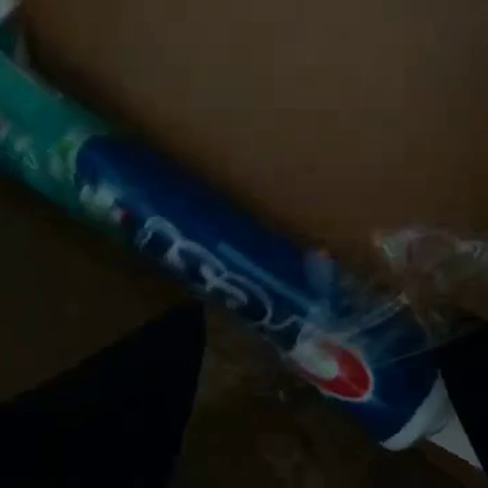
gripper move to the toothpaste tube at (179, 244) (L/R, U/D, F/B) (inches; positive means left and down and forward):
(1.5, -0.4, 0.9)
